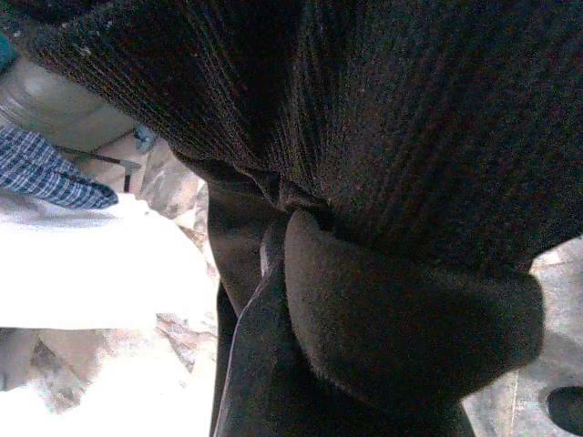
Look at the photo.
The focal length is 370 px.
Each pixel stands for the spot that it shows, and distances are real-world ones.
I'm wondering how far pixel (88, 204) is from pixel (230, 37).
Approximately 29.9 inches.
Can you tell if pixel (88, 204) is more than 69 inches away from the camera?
No.
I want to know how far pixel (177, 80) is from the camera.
Approximately 2.2 inches.
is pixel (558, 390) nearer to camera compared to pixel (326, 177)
No.
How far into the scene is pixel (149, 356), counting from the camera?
Approximately 40.1 inches.
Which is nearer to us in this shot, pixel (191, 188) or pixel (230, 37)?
Pixel (230, 37).
